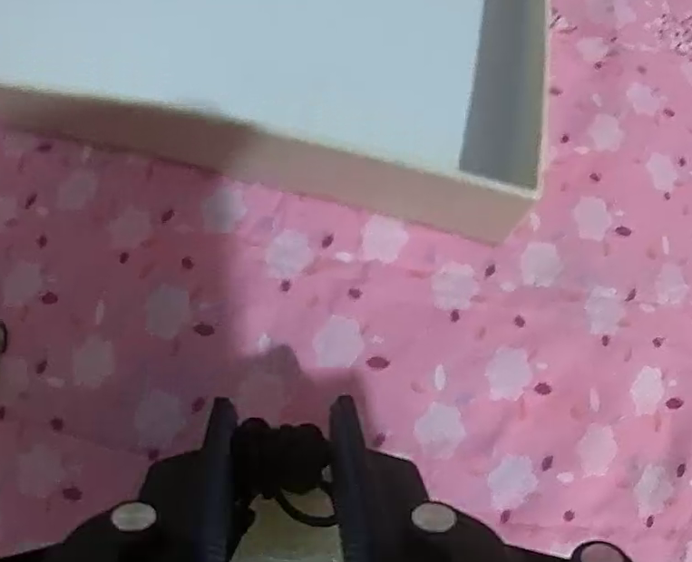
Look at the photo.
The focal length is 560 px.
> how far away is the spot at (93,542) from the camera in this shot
around 6.5 cm
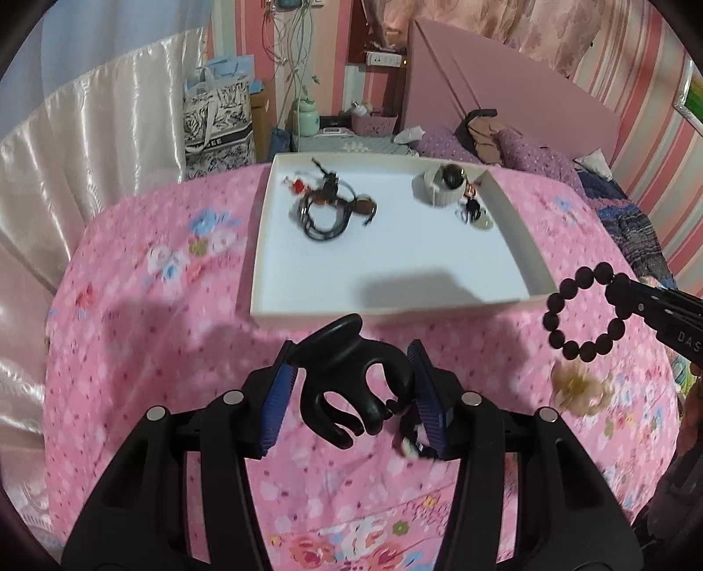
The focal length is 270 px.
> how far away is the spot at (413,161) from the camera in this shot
around 36.4 cm
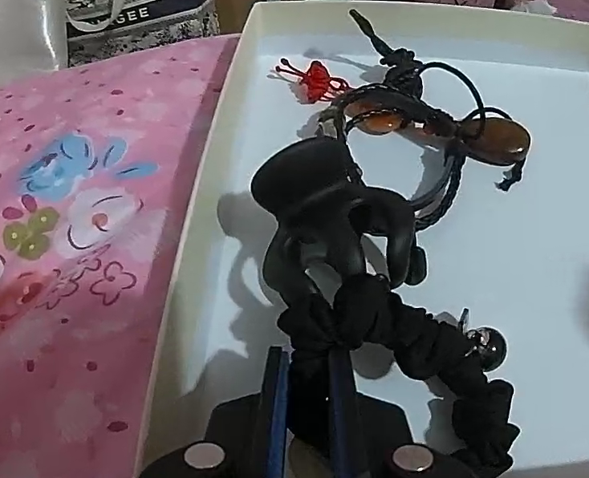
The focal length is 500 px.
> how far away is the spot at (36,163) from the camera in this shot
around 20.0 cm
